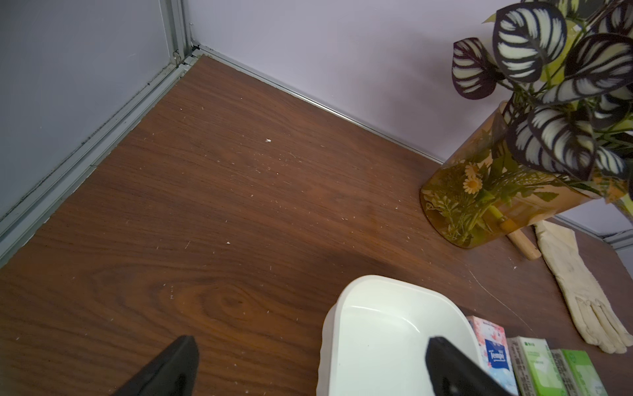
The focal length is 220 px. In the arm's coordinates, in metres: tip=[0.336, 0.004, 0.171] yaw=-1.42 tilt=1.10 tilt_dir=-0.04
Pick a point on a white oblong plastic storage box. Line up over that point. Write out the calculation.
White oblong plastic storage box: at (383, 319)
Where the gripper would land: (260, 361)
Gap right in the image ~ 0.142 m
Gap up in the image ~ 0.042 m
Image right, in the arm's axes = (cos(yaw), sin(yaw)) = (cos(-1.42), sin(-1.42)) = (0.150, -0.989)
Image up, in the arm's axes = (-sin(yaw), cos(yaw)) = (0.989, 0.150)
Move = gap right * image right + gap up * image up = 0.142 * (0.150, -0.989) + 0.042 * (0.989, 0.150) = (0.063, -0.134) m
Target = tip + move = (0.336, 0.004) + (0.063, -0.134) = (0.399, -0.130) m
Length of the move = sqrt(0.063**2 + (-0.134)**2) = 0.148 m
Lined up before moving (within 0.02 m)? 0.148 >= 0.02, so no
